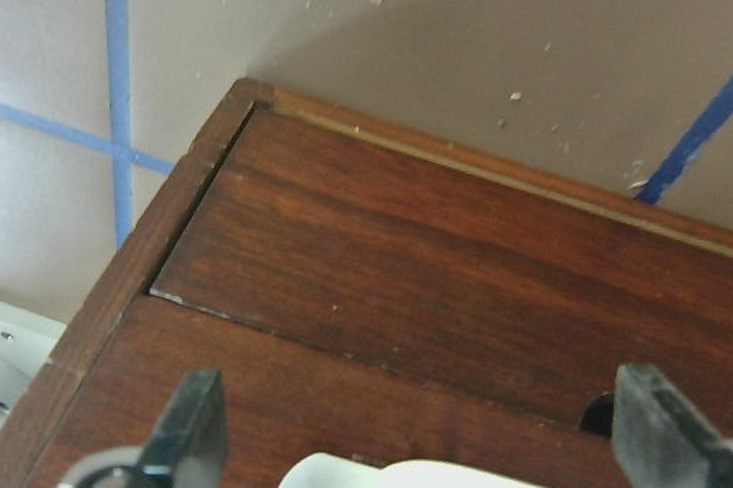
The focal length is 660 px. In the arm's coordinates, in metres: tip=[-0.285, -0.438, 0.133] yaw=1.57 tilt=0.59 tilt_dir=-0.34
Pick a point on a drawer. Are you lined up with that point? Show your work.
Drawer: at (473, 283)
Spot straight below the gripper: (481, 74)
Gap right in the picture ~ 0.008 m
Gap up in the picture ~ -0.041 m
Picture right, in the arm's axes = (cos(yaw), sin(yaw)) = (cos(1.57), sin(1.57)) = (0.001, 1.000)
Picture up, in the arm's axes = (-sin(yaw), cos(yaw)) = (-1.000, 0.001)
Move = gap right * picture right + gap up * picture up = 0.008 * (0.001, 1.000) + (-0.041) * (-1.000, 0.001) = (0.041, 0.008) m
Target = tip + move = (-0.285, -0.438) + (0.041, 0.008) = (-0.244, -0.430) m
Distance to move = sqrt(0.041**2 + 0.008**2) = 0.042 m
Lined up (within 0.02 m)? 0.042 >= 0.02, so no
